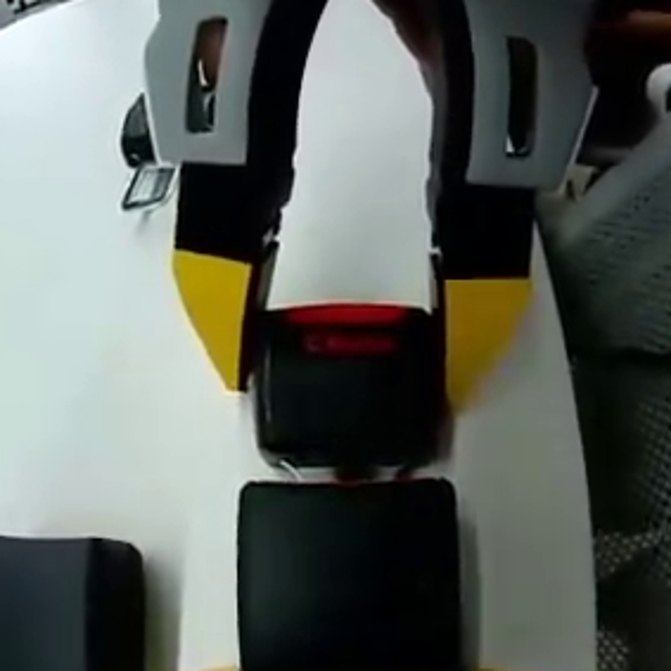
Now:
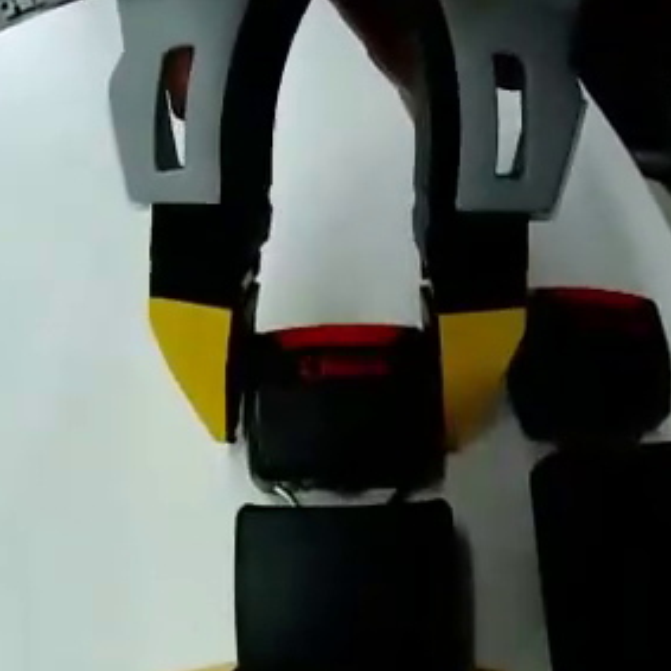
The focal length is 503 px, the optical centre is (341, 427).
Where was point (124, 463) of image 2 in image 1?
out of view
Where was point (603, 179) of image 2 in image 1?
hidden
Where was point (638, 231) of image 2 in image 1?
hidden
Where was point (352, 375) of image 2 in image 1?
moved
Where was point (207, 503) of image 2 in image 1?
out of view
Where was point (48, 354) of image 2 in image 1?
out of view
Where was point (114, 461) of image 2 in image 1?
out of view
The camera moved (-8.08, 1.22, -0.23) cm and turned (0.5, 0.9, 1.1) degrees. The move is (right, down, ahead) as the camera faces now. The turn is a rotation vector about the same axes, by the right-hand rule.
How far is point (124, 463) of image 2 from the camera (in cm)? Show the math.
In image 1: out of view, so can't triangulate
Depth by eye ≈ 14.7 cm
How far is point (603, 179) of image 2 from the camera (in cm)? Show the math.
In image 1: hidden, so can't triangulate
Depth by eye ≈ 20.0 cm
